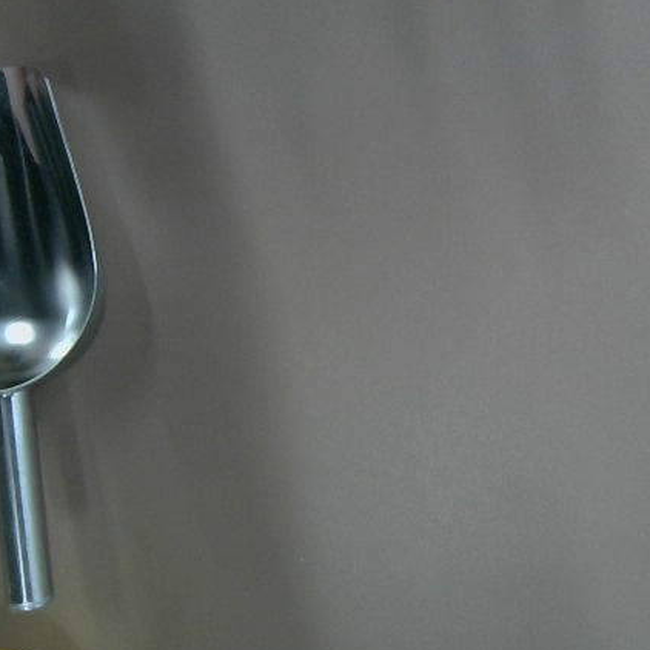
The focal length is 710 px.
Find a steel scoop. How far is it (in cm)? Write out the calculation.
Position in the image: (16, 256)
Edge pixels: (16, 68), (16, 609)
Apparent size = 609 - 68 = 541 px
Physical size ≈ 23.9 cm
Distance from the camera = focal length * physical size / apparent size = 710 * 23.9 / 541 = 31.4 cm
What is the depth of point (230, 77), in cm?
33.1
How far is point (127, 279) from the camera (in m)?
0.344
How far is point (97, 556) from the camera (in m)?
0.363
